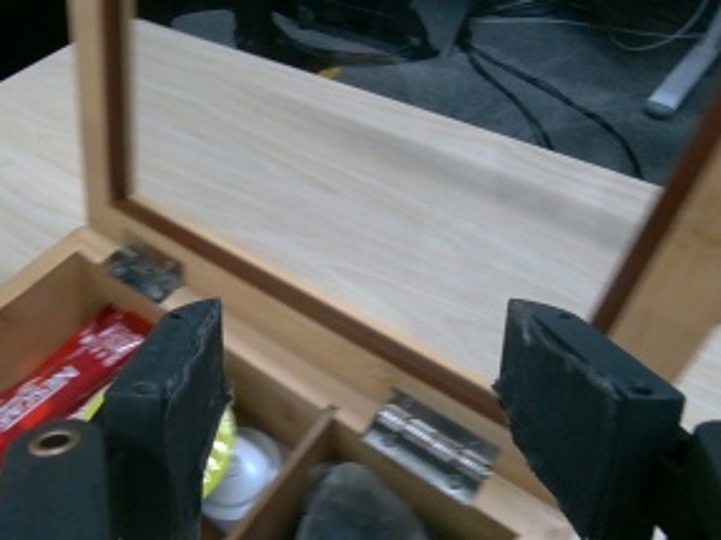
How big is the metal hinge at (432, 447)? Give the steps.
True size: about 3.8 cm
Endpoints: (377, 414), (483, 477)
Size in pixels = sqrt((483 - 377)^2 + (477 - 414)^2) = 123 px
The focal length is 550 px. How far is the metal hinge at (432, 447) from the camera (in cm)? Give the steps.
Distance from the camera = focal length * true size / size in pixels = 550 * 3.8 / 123 = 17.0 cm
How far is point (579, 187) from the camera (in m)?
0.355
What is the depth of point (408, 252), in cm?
32.8
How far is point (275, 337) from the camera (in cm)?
20.4
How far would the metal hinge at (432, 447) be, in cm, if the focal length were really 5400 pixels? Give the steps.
Distance from the camera = focal length * true size / size in pixels = 5400 * 3.8 / 123 = 166.8 cm
